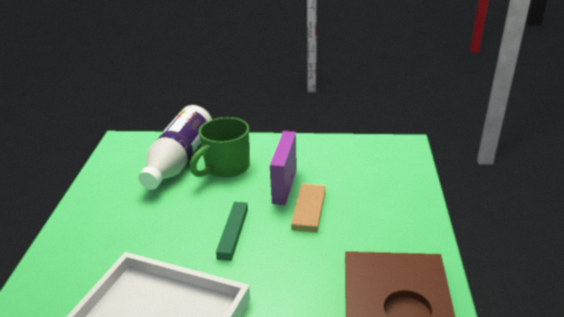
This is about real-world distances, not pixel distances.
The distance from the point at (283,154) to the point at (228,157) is 10 cm.
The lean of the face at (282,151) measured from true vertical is 89°.
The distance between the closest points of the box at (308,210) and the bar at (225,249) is 6 cm.
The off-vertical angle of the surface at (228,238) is 90°.
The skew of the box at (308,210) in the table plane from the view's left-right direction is 79°.
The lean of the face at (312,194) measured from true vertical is 90°.
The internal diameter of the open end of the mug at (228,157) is 7 cm.
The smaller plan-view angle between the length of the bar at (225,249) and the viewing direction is 10°.
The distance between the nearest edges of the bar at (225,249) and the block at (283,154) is 3 cm.
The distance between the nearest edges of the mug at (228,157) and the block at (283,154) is 5 cm.
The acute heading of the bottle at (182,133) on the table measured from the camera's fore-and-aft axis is 16°.
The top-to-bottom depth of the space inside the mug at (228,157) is 6 cm.
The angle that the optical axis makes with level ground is 33°.
